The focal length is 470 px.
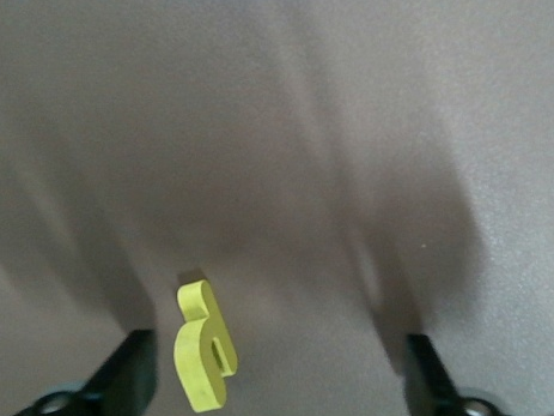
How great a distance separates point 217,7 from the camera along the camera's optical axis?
0.400 ft

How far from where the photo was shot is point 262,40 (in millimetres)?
123

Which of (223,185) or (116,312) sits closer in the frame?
(223,185)

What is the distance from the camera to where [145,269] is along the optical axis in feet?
0.499

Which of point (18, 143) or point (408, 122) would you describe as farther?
point (18, 143)

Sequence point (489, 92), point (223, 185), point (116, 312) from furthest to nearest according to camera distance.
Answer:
point (116, 312) → point (223, 185) → point (489, 92)

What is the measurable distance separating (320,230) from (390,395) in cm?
6.3

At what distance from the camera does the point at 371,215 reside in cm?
13.4

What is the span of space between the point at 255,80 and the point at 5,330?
0.125m

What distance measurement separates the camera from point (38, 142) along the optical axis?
143 millimetres

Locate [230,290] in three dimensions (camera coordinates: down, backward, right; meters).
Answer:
(0.026, -0.150, -0.015)

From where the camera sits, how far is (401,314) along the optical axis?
5.66 inches

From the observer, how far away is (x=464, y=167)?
126 millimetres

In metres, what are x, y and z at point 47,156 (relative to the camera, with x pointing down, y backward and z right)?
(-0.016, -0.144, -0.069)

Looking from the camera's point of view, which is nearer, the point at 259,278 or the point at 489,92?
the point at 489,92

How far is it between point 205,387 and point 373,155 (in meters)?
0.083

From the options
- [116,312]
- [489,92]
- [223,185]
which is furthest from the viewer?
[116,312]

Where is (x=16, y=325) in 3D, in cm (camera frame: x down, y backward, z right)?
(4.0, -16.8, -9.0)

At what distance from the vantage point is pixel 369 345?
14.9cm

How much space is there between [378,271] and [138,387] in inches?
3.16

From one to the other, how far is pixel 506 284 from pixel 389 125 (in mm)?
60

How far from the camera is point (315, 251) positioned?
141mm
